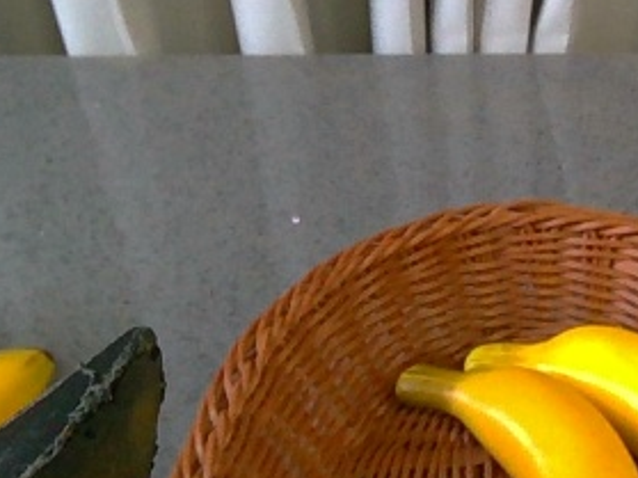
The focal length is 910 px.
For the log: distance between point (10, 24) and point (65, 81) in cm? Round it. About 10 centimeters
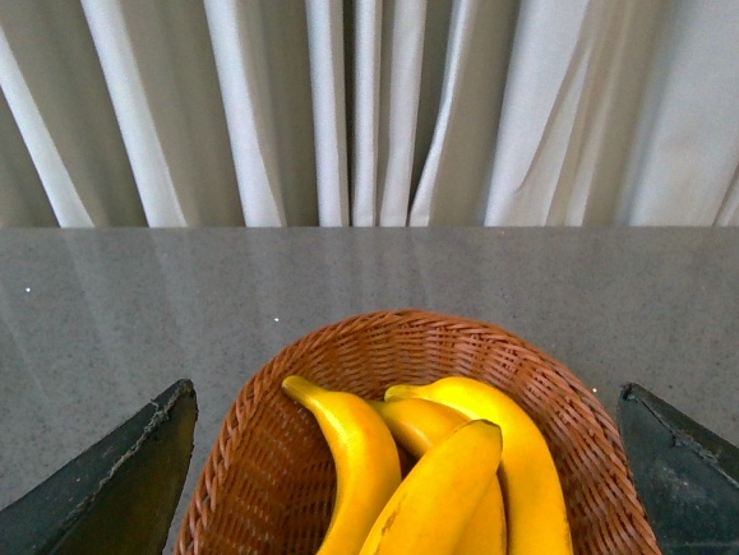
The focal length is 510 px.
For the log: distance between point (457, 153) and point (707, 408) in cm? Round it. About 37 centimeters
